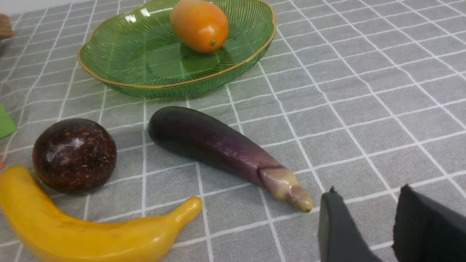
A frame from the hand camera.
the eggplant @ 186,132 breadth:
3 centimetres
